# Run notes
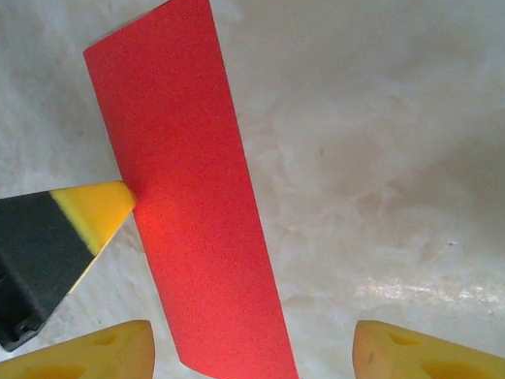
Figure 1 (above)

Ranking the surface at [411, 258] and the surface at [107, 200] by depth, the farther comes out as the surface at [107, 200].
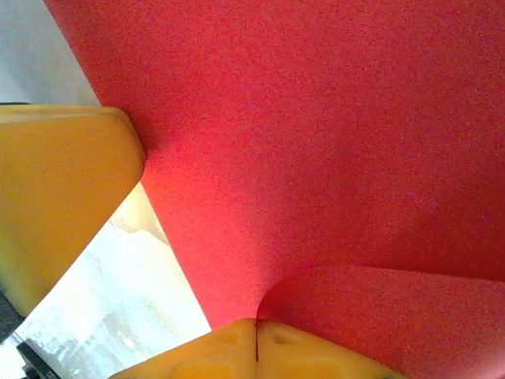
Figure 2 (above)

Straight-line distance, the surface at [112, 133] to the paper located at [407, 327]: 68 mm.
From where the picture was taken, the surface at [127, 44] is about 81 mm away.
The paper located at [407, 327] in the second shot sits 64 mm from the camera.
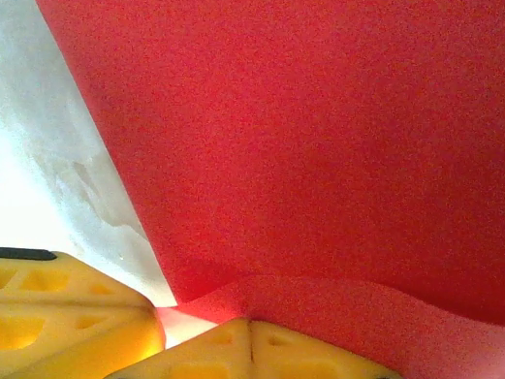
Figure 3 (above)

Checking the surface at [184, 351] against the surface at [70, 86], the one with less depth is the surface at [184, 351].
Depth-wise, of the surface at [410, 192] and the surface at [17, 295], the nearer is the surface at [410, 192].
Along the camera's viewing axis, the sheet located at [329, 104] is 53 mm out.
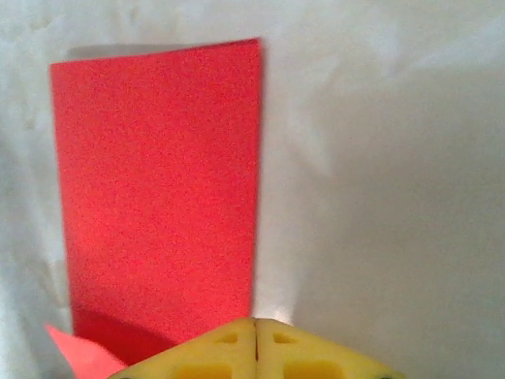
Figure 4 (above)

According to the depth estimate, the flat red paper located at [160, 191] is 125 mm from the camera.
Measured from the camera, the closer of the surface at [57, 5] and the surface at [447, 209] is the surface at [447, 209].
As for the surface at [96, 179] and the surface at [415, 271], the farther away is the surface at [96, 179].
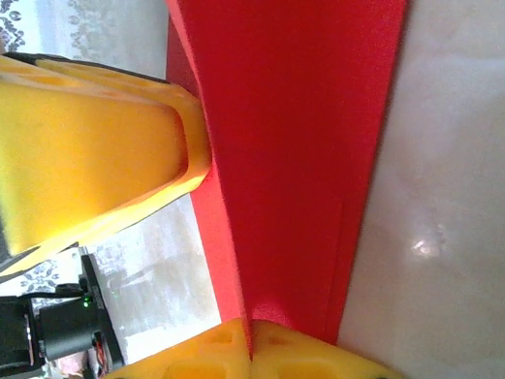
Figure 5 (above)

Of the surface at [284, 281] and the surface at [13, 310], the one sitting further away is the surface at [13, 310].
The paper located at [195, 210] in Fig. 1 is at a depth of 190 mm.
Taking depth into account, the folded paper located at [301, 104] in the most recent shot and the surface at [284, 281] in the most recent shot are 36 mm apart.
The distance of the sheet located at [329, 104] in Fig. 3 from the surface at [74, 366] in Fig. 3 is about 68 mm.
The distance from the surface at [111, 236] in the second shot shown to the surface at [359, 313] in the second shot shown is 96 mm.
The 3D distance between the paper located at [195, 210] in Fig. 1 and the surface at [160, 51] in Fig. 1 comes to 76 mm.
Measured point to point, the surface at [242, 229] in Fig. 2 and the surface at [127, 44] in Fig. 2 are 46 mm apart.
